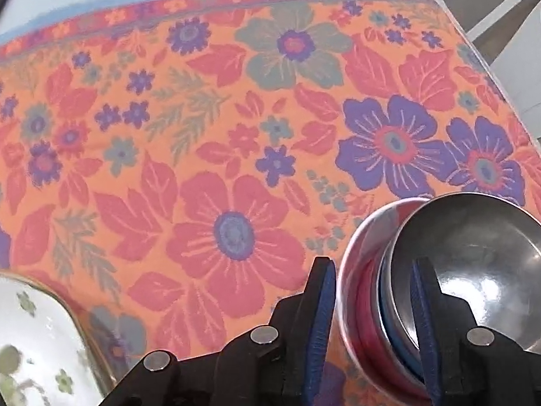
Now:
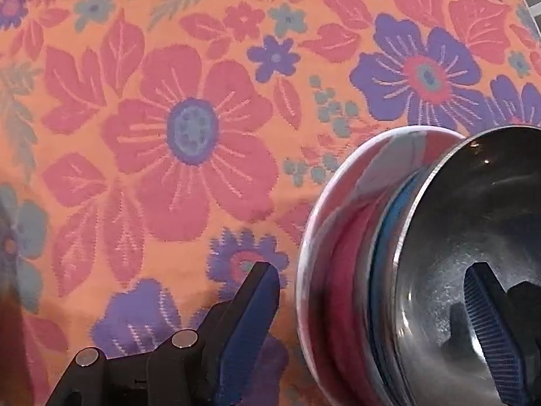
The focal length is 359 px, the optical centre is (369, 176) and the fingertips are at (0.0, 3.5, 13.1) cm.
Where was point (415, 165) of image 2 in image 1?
[394, 229]
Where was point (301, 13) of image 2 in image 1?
[285, 120]
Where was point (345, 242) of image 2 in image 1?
[360, 293]
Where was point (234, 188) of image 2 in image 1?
[277, 269]
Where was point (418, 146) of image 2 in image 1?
[394, 216]
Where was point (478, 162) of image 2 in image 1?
[433, 219]
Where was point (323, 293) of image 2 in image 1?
[354, 326]
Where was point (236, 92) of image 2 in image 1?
[257, 199]
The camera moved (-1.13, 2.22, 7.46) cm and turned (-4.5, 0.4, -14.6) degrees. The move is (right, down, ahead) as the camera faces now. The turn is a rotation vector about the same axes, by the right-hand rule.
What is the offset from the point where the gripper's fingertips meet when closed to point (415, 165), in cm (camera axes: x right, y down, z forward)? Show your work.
Match in image 1: (394, 229)
Lens distortion: small
Corrected for the turn = (394, 229) rotated by (4.5, -0.4, 14.6) degrees = (381, 205)
Parallax in y = 205 - 165 = 40 px
Pixels from centre = 205 - 176 = 29 px
Depth = (focal length * move down - pixels from centre * move ahead) / parallax = (359 * 2.22 - 29 * 7.46) / 40 = (796.98 - 216.34) / 40 = 580.64 / 40 = 14.5 cm
Right of the camera = (x - centre x) * depth / focal length = (415 - 369) * 14.5 / 359 = 1.9 cm
Down from the camera = (y - centre y) * depth / focal length = (165 - 176) * 14.5 / 359 = -0.4 cm
From the fingertips = (right, down, depth) - fingertips = (1.9, -0.4, 14.5) - (0.0, 3.5, 13.1) = (1.9, -3.9, 1.4) cm
If I closed now, would that point be between the fingertips? no
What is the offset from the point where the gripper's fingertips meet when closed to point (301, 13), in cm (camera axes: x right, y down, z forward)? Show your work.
Match in image 1: (285, 120)
Lens distortion: too large to triangulate
Estimated depth ~ 22.5 cm
Right of the camera ~ -4.7 cm
Down from the camera ~ -11.1 cm
From the fingertips = (right, down, depth) - fingertips = (-4.7, -11.1, 22.5) - (0.0, 3.5, 13.1) = (-4.7, -14.6, 9.4) cm
If I closed now, would that point be between the fingertips? no
